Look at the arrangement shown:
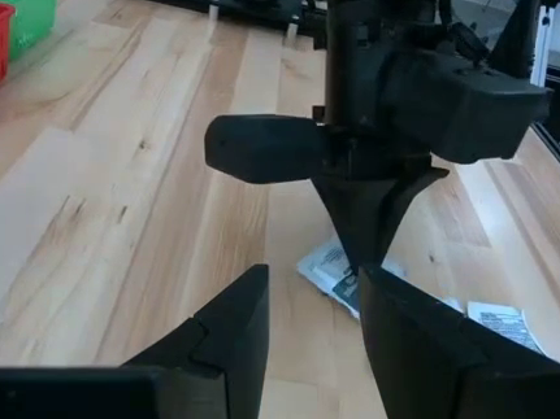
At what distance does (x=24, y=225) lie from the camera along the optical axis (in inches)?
9.69

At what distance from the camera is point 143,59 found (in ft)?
1.419

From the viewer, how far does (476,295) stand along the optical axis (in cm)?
28.4

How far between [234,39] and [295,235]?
1.089ft

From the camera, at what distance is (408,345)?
76 millimetres

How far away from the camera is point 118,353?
7.98 inches

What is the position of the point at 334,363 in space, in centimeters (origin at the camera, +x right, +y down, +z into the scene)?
(2.9, 8.2, 22.3)

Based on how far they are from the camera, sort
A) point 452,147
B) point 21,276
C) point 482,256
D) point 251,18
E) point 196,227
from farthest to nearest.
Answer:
point 251,18, point 482,256, point 196,227, point 21,276, point 452,147

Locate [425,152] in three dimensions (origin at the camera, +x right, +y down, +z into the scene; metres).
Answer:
(0.082, -0.032, 0.237)

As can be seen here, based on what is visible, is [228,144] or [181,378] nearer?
[181,378]

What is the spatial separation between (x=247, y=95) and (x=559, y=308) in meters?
0.319

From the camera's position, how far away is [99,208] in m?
0.270

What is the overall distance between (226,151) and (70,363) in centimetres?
12.3

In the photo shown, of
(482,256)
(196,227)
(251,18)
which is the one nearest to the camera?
(196,227)

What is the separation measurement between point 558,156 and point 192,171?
0.411 m

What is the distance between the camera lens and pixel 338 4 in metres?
0.212

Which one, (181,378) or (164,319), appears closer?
(181,378)

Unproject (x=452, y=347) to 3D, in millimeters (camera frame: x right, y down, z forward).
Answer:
(26, 21, 64)

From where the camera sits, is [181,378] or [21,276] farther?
[21,276]

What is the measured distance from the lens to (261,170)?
7.35 inches

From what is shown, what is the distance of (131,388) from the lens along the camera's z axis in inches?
1.36

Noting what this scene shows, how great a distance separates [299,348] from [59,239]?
0.500 feet

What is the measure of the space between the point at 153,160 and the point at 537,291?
0.969 ft
